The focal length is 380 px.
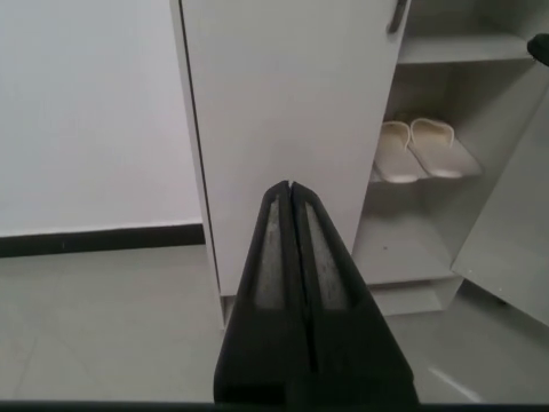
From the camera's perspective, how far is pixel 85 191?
81.2cm

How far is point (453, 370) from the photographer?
2.463 feet

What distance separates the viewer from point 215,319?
803mm

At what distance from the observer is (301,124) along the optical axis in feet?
1.517

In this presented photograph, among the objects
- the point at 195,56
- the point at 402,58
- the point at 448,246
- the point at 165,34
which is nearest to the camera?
the point at 195,56

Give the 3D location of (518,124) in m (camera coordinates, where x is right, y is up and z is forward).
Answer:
(0.359, 0.120, 0.566)

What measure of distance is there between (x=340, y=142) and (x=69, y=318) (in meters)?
0.696

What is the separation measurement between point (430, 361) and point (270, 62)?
668mm

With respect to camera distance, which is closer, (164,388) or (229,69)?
(229,69)

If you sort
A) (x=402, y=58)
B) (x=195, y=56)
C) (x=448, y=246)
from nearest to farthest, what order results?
(x=195, y=56)
(x=402, y=58)
(x=448, y=246)

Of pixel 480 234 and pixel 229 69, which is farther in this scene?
pixel 480 234

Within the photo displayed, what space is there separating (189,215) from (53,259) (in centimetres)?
36.0

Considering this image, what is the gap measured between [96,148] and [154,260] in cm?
30.7

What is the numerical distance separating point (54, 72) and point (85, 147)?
0.499 feet

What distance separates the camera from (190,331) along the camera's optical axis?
2.577ft

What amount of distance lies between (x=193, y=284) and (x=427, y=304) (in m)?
0.523

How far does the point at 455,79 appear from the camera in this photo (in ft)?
2.394

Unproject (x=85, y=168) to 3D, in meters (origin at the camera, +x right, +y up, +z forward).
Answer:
(-0.399, 0.078, 0.775)

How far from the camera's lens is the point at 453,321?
826 millimetres

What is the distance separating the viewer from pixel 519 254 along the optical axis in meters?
0.636

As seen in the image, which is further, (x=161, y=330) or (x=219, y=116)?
(x=161, y=330)

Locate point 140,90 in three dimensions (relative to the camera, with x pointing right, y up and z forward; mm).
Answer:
(-247, 211, 681)

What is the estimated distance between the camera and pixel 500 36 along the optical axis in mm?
565
